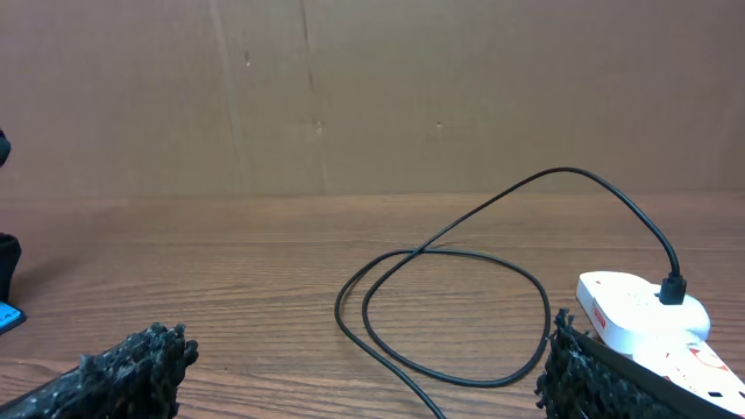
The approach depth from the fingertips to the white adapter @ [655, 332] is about 134 mm.
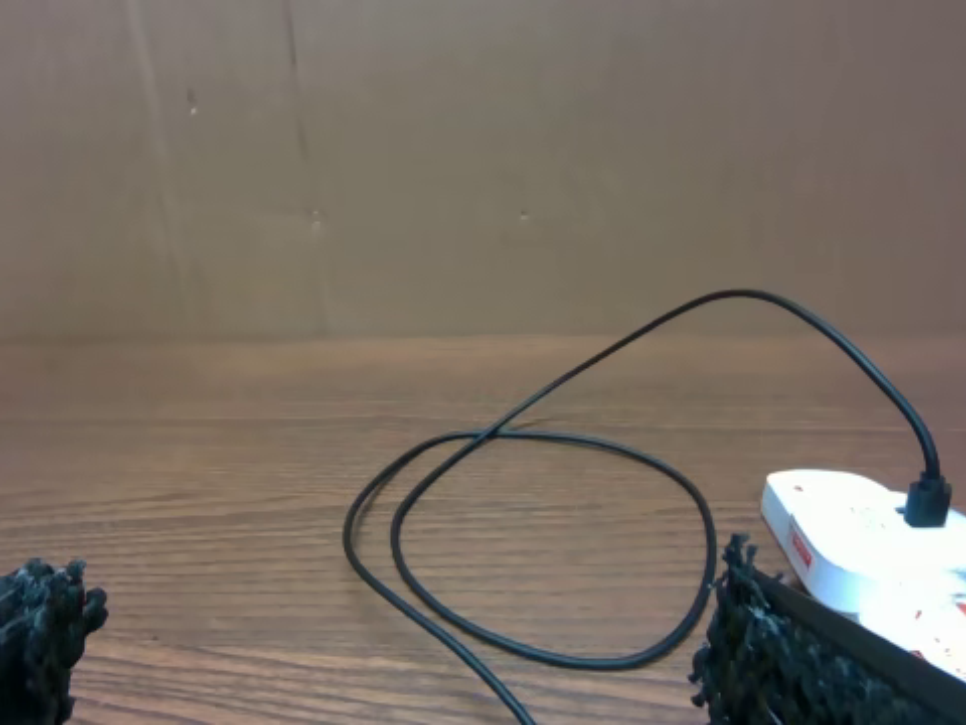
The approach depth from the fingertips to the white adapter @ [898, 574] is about 134 mm.
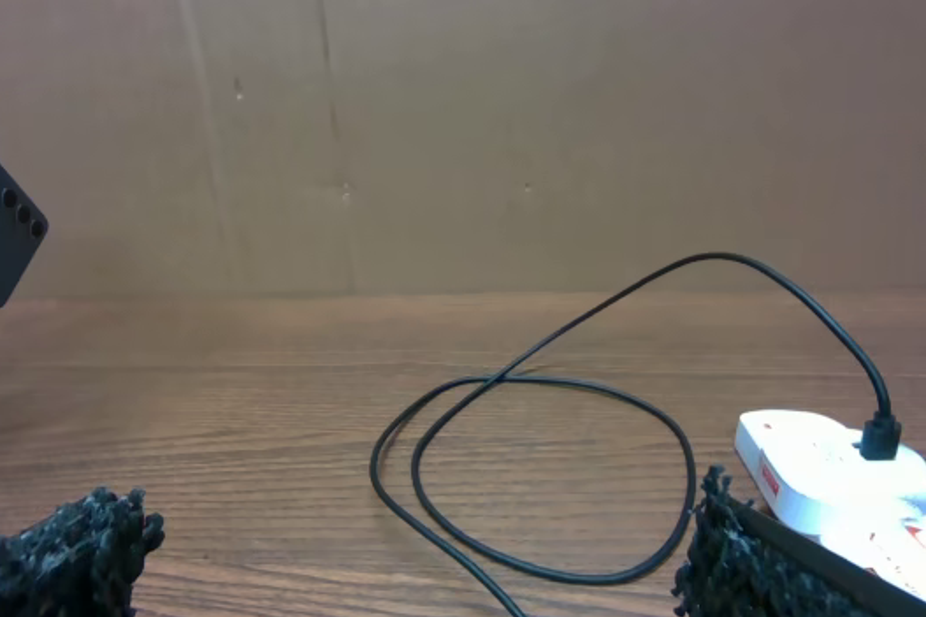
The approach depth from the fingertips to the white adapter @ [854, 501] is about 134 mm.
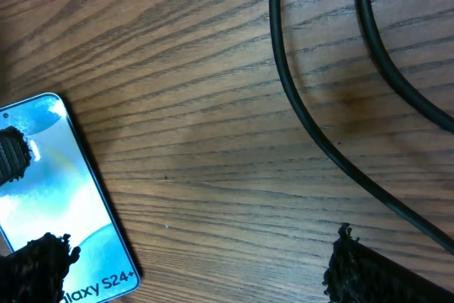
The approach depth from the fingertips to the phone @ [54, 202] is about 82 mm.
